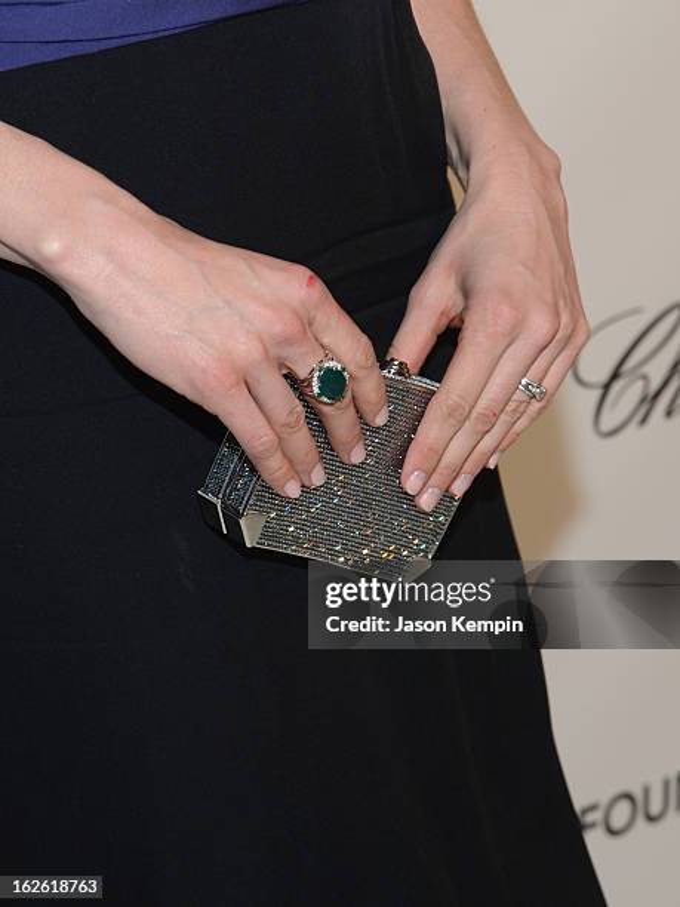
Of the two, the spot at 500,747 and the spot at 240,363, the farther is the spot at 500,747.
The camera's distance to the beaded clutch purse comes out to 40.5 inches.
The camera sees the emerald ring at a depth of 37.4 inches.
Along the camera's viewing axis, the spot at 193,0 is 39.2 inches out.
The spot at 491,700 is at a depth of 46.0 inches.
